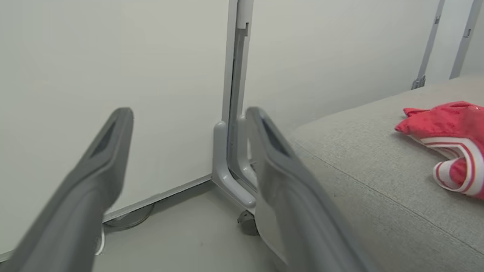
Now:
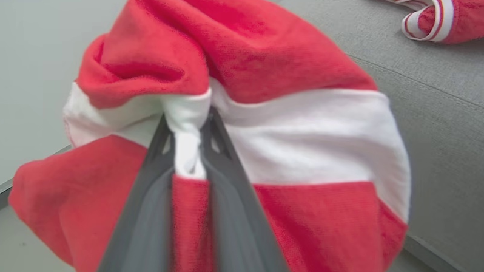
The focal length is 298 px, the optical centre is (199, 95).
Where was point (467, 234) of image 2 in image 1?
out of view
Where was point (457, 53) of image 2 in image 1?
out of view
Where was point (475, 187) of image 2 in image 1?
out of view
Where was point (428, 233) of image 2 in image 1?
out of view
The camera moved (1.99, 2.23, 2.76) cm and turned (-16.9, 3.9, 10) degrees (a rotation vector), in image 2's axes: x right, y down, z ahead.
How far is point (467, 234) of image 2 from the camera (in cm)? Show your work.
In image 1: out of view, so can't triangulate
Depth ≈ 34.1 cm
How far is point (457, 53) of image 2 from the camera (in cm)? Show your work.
In image 1: out of view, so can't triangulate
Depth ≈ 34.9 cm
